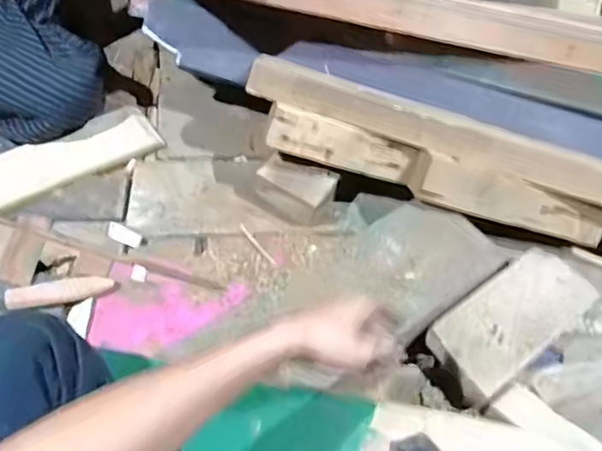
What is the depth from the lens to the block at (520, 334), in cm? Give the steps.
Edge pixels: (450, 370), (576, 270)
True span across the line of sight ≈ 22.0 cm
Span in pixels = √((576 − 450)² + (370 − 270)²) = 161 px
Focal length ≈ 590 px
Depth = focal length × true span ÷ span in pixels = 590 × 22.0 ÷ 161 = 80.6 cm
